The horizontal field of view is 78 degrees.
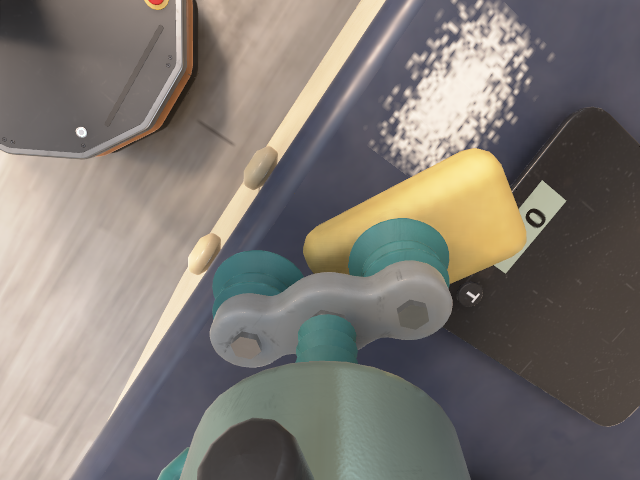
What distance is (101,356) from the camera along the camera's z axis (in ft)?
4.073

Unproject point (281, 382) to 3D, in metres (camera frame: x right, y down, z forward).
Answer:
(-0.006, 0.023, 0.064)

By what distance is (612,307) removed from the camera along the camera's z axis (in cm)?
28.6

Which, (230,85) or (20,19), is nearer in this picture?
(20,19)

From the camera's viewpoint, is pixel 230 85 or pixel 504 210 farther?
pixel 230 85

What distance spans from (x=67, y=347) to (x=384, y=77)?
4.427 feet

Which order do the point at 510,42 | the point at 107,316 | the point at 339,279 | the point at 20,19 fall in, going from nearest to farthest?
the point at 339,279
the point at 510,42
the point at 20,19
the point at 107,316

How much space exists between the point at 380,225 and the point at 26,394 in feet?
5.095

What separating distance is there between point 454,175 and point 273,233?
6.12 inches

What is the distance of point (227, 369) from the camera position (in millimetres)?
282

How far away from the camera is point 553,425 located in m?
0.340

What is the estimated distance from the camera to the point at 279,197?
0.821 feet

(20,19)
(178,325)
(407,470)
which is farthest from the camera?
(20,19)

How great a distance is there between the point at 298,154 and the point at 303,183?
18 millimetres

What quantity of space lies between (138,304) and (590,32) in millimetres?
1246

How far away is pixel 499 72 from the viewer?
24.2 centimetres

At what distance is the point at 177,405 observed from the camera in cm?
28.6

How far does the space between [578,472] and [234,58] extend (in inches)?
42.02

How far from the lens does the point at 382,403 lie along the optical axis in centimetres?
6.1

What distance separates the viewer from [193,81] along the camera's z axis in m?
0.949

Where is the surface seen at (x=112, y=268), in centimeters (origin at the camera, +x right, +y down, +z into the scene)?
(-61.1, 8.4, 116.1)

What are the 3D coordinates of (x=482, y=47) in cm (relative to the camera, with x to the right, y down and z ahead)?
(9.8, -11.6, 23.7)

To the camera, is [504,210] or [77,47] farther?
[77,47]
